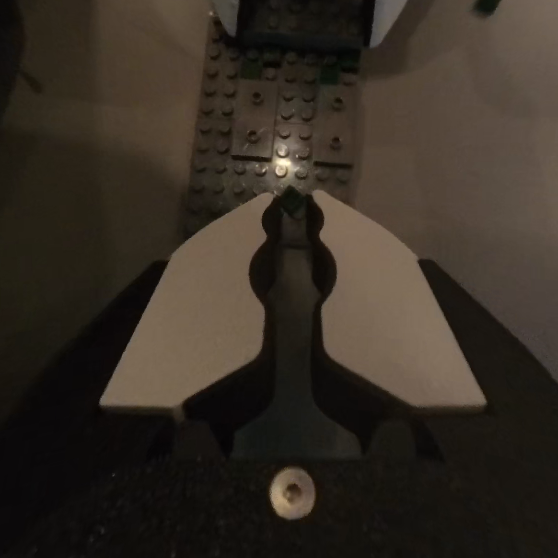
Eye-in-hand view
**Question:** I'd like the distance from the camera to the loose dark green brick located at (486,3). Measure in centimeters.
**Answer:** 14.7 centimeters

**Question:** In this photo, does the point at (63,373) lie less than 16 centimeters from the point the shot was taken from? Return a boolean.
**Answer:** true

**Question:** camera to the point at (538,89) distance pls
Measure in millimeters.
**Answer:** 150 millimeters

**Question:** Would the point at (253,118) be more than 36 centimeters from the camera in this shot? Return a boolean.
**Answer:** false

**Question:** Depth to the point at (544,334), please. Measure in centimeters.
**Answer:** 14.9 centimeters

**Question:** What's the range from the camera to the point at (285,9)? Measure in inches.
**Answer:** 5.5 inches

